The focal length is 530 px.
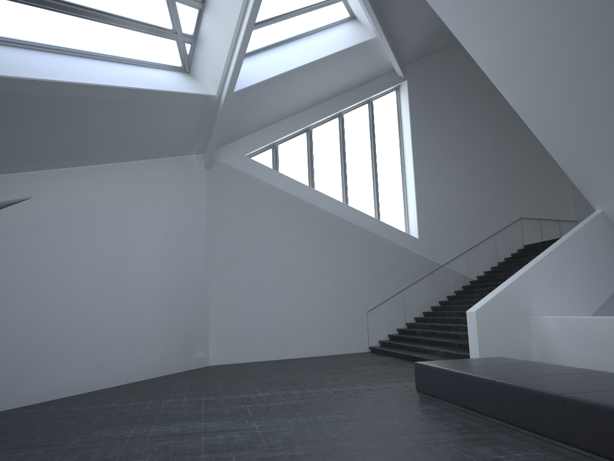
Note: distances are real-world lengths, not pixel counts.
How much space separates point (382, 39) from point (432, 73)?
4.32 metres

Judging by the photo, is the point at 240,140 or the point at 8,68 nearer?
the point at 8,68

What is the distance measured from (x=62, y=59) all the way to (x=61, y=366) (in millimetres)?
5655

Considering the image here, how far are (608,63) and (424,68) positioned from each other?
1117 cm

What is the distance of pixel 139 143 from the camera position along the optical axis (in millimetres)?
12252

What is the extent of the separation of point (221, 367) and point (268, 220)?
4.52 metres

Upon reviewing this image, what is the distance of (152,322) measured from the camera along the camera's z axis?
41.0ft

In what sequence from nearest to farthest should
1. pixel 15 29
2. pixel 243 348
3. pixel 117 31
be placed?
pixel 15 29 → pixel 117 31 → pixel 243 348

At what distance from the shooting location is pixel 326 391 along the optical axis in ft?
30.4

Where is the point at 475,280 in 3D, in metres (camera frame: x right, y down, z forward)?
(6.00, 1.79, 18.96)

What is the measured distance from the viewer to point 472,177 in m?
20.2

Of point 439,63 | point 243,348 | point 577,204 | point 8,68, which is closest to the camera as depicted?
point 8,68

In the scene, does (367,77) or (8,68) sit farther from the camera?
(367,77)

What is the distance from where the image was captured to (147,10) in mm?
11200

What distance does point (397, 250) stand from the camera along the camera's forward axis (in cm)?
1813

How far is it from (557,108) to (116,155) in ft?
31.9

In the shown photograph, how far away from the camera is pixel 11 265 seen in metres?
9.06

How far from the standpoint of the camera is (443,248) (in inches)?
751

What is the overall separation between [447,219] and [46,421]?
49.3 feet

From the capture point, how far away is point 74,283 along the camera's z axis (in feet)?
33.9

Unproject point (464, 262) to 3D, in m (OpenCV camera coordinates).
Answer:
(5.75, 1.15, 19.43)

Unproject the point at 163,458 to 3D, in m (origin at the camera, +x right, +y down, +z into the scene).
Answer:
(-1.45, 2.31, 5.38)

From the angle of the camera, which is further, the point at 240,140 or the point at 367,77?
the point at 367,77
